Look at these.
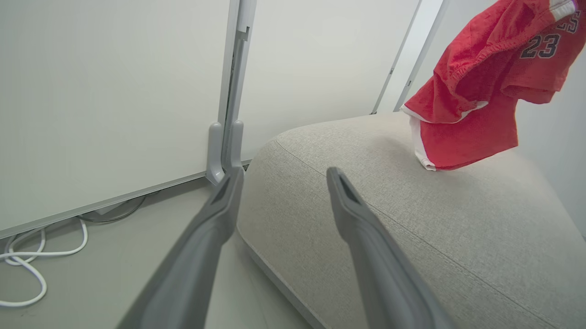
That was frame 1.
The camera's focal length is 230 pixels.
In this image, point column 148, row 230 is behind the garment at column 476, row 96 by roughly 251 mm.
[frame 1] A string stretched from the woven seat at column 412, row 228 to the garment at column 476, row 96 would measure 214 mm.
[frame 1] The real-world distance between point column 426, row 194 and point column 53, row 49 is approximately 610 mm.
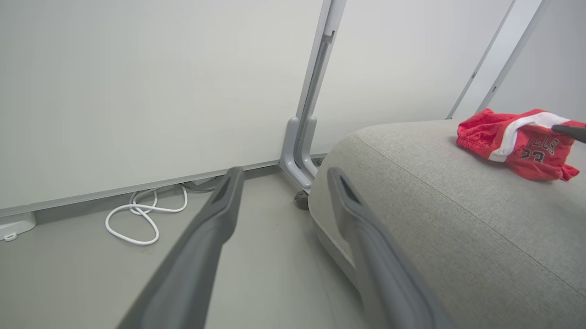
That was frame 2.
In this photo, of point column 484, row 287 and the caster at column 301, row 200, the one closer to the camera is point column 484, row 287.
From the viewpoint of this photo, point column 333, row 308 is 484 mm away.
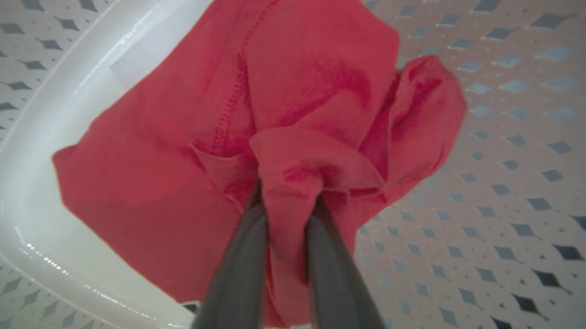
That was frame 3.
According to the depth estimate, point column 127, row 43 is 117 mm from the camera.
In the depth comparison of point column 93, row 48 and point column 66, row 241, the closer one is point column 93, row 48.
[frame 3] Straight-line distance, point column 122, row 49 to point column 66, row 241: 134 mm.
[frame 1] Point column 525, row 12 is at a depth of 237 mm.
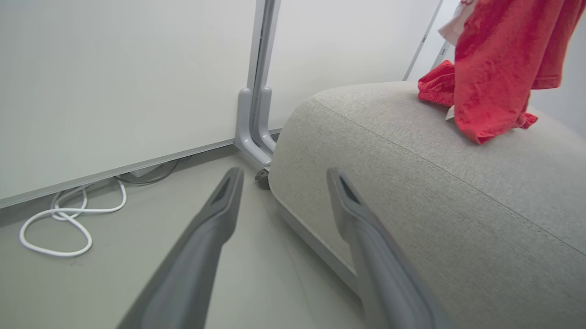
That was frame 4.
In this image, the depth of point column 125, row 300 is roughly 370 mm.
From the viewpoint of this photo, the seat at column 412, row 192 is 277 mm away.
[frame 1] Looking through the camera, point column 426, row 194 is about 304 mm away.
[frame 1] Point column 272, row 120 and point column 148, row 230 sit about 508 mm from each other.
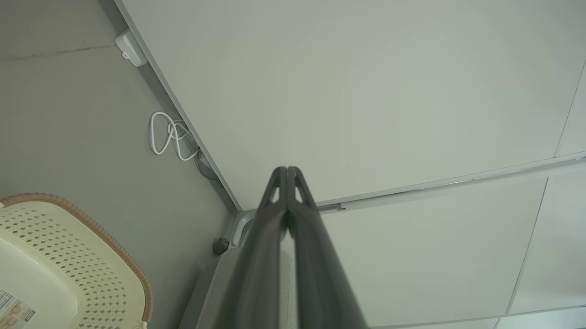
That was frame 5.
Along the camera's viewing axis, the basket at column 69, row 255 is 360 mm out.
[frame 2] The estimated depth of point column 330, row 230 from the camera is 483 mm.
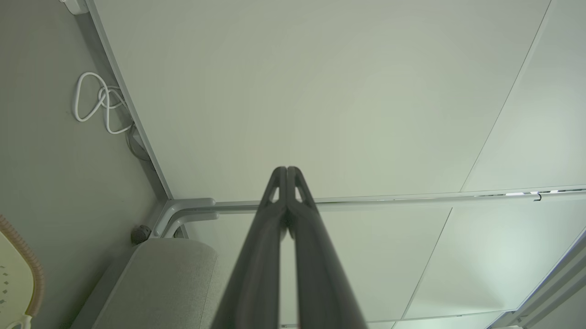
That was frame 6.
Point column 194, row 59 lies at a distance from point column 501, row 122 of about 980 mm.
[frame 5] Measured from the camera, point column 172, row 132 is 770 mm away.
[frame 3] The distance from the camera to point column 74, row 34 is 96 mm.
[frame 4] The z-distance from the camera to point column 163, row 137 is 540 mm.
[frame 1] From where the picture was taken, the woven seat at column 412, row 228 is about 269 mm away.
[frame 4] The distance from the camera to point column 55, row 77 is 348 mm.
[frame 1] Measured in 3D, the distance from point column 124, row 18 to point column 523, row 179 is 804 mm.
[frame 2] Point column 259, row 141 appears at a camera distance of 697 mm.
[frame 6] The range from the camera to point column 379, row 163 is 809 mm.
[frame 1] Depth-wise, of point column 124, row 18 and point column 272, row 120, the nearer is point column 124, row 18.
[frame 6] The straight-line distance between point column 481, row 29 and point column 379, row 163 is 477 mm.
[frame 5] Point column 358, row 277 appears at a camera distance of 1127 mm.
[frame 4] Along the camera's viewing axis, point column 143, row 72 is 436 mm out.
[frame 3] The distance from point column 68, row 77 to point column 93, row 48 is 20 mm.
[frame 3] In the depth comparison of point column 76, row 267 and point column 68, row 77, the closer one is point column 68, row 77.
